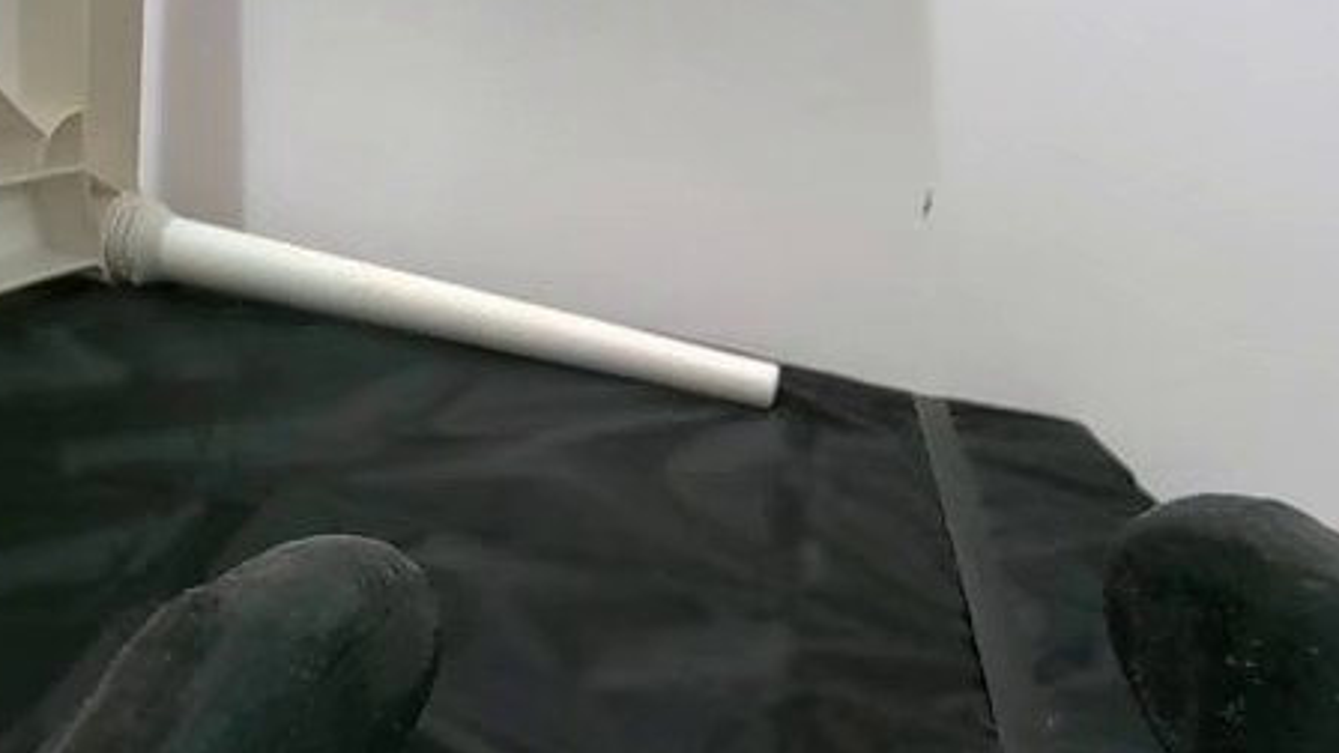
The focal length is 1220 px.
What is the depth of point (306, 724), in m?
0.073
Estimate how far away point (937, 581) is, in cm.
53.3
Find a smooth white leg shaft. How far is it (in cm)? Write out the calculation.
Location: (150, 243)
Opposite edges: (106, 232), (768, 405)
Size in the image = √((768 − 106)² + (405 − 232)²) = 684 px
True size ≈ 38.4 cm
Depth = focal length × true size ÷ size in the image = 1220 × 38.4 ÷ 684 = 68.5 cm
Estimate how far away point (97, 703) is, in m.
0.069
